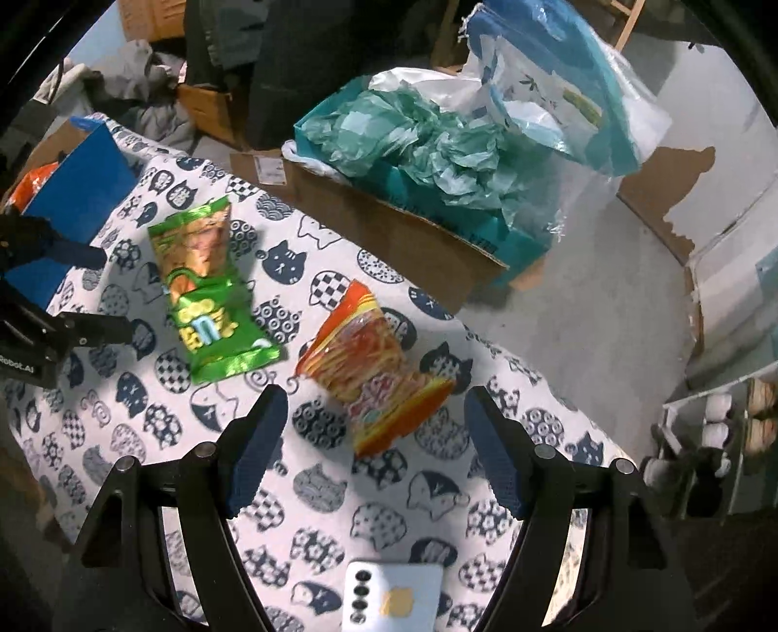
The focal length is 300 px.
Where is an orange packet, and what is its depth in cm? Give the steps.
Location: (355, 356)
Endpoints: (320, 327), (414, 429)
Size in the image = sqrt((414 - 320)^2 + (429 - 327)^2) = 139 px
Actual size: about 8.8 cm
Distance = focal length * actual size / size in the image = 300 * 8.8 / 139 = 19.0 cm
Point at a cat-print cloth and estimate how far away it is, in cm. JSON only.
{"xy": [419, 501], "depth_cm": 19.3}
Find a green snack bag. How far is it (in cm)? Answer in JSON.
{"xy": [209, 297], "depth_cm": 18.0}
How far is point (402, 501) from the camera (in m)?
0.192
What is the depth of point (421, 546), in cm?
17.7
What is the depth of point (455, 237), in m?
0.344
